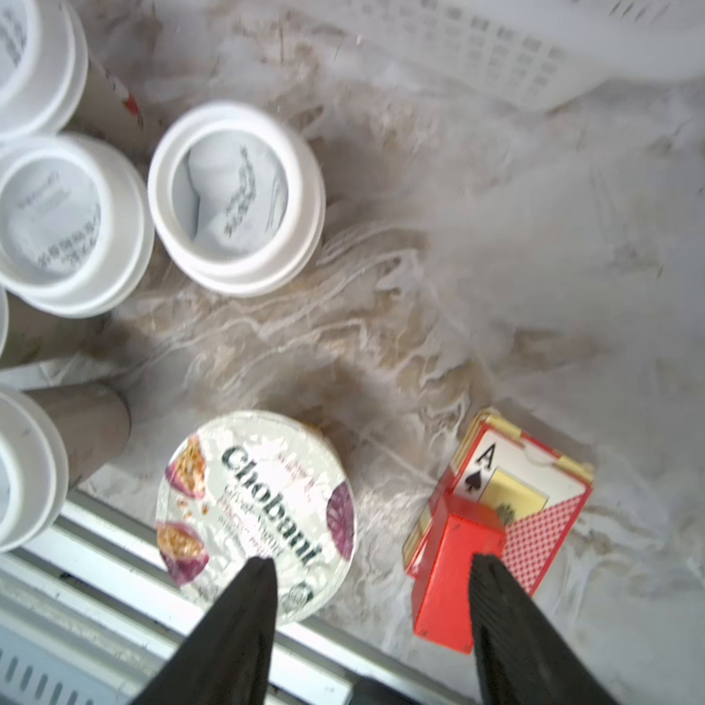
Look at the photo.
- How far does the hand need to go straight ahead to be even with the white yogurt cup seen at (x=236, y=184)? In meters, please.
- roughly 0.124 meters
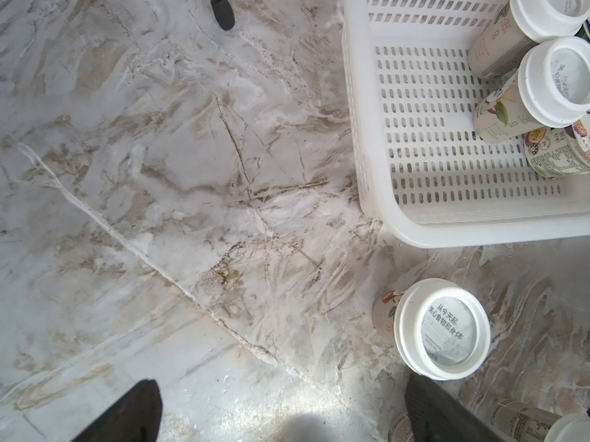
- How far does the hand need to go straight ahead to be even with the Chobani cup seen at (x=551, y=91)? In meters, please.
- roughly 0.187 meters
